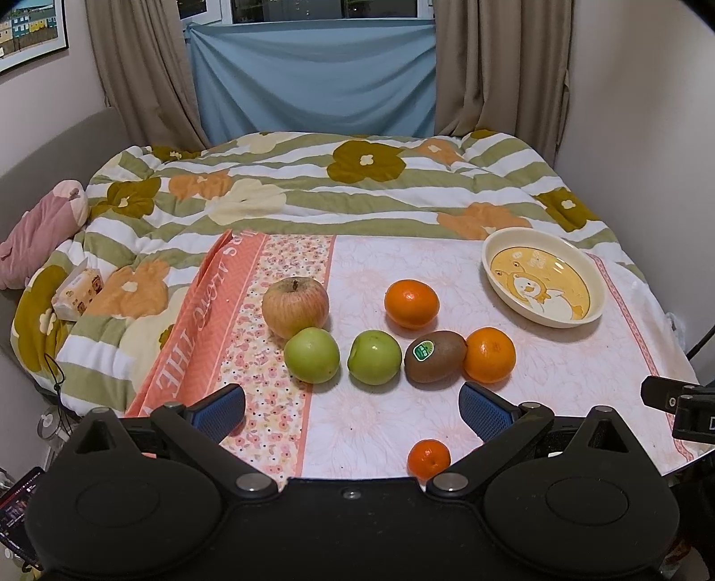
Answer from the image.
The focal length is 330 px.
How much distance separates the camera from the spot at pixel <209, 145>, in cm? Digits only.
139.3

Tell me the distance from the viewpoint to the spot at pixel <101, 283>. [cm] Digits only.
69.7

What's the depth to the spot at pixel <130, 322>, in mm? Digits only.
642

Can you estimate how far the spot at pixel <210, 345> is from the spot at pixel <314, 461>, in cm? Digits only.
18.8

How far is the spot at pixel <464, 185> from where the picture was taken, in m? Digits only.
0.922

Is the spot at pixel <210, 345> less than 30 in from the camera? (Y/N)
Y

